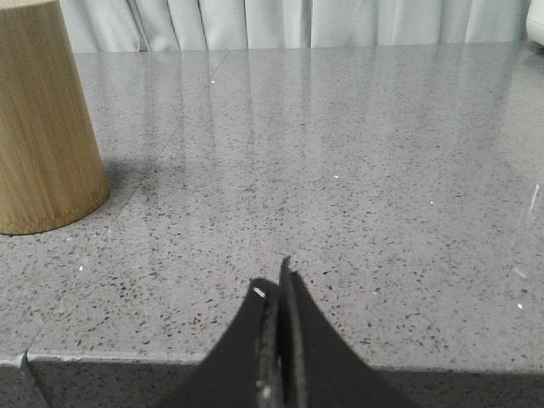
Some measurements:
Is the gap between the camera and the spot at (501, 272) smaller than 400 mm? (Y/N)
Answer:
Y
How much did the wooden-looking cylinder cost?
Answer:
I can't tell its price from the photo.
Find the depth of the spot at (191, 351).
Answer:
It's roughly 184 mm from the lens.
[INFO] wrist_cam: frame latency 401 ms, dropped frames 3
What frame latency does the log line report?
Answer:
401 ms
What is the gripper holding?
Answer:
Nothing that can be seen.
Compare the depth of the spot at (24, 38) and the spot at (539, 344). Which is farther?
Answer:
That would be the spot at (24, 38).
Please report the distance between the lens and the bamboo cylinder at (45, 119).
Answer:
About 239 mm.
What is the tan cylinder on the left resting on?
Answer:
It is standing on the grey speckled stone surface.
